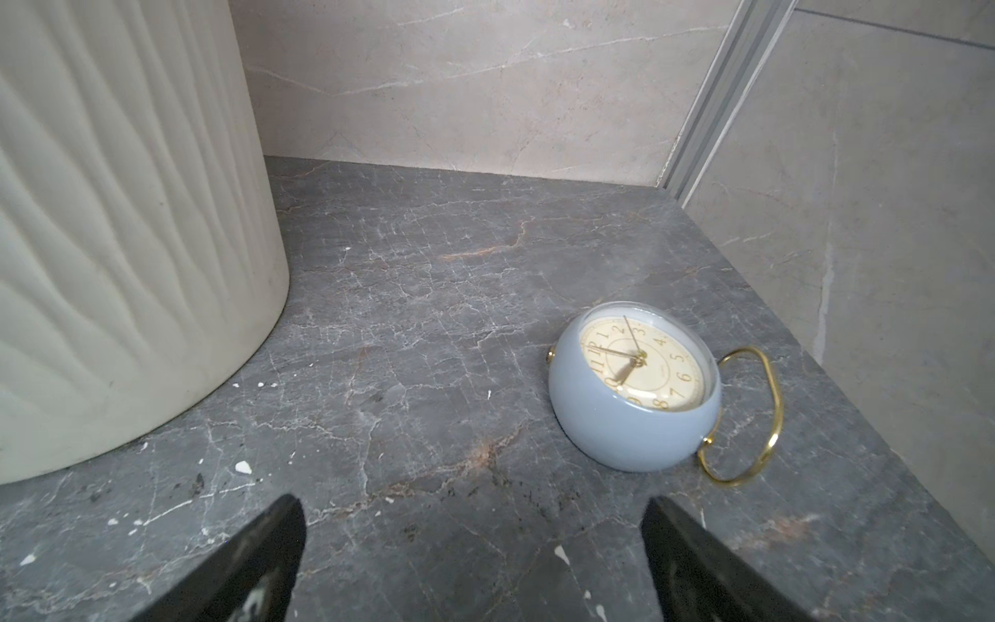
The lateral offset of the small grey-blue clock at x=635, y=393 from the gripper fingertips is 0.080 m to the right.
Along the gripper's pointing direction, the small grey-blue clock at x=635, y=393 lies ahead of the fingertips by 0.073 m.
